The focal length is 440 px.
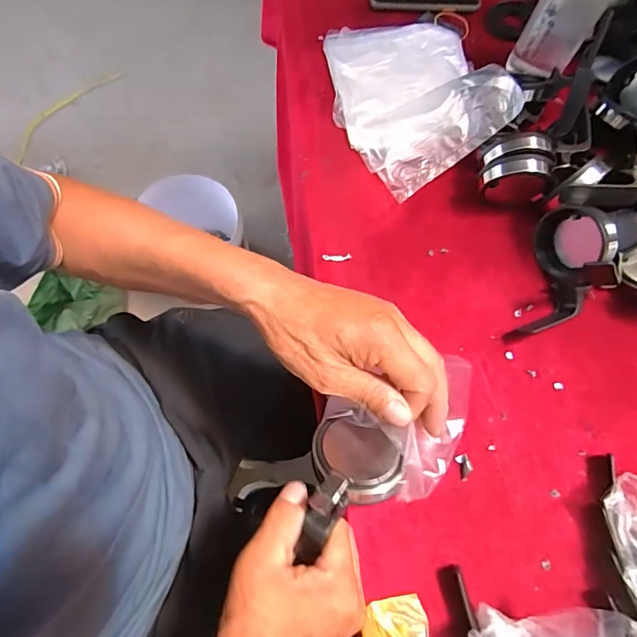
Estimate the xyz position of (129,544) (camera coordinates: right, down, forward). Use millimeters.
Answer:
(-155, 185, 357)

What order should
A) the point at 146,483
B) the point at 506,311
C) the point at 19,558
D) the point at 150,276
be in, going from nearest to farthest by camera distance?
the point at 19,558
the point at 150,276
the point at 146,483
the point at 506,311

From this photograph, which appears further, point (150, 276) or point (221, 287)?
point (150, 276)

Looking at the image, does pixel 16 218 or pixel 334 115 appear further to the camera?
pixel 334 115

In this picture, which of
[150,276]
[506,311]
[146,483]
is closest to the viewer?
[150,276]

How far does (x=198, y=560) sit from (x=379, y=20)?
0.71 metres

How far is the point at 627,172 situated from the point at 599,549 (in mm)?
341

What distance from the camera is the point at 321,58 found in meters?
0.56

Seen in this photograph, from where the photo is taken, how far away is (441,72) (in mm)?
549

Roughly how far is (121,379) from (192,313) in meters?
0.13

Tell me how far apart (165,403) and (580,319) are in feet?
1.46

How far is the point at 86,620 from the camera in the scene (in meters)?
0.31

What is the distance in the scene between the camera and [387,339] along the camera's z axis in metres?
0.29

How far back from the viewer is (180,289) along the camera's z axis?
0.35 metres

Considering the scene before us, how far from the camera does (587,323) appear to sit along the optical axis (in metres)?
0.46

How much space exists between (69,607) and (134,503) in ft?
0.30

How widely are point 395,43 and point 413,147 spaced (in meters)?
0.18

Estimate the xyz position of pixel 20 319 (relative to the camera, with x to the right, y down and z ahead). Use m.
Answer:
(-0.208, 0.000, 0.291)

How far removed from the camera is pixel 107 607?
33.3 centimetres

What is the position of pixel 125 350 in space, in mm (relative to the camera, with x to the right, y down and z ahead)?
(-234, 38, 517)

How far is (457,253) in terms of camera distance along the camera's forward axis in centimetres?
48.4

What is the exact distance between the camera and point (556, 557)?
1.312 ft

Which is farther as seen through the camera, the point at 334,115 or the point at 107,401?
the point at 334,115
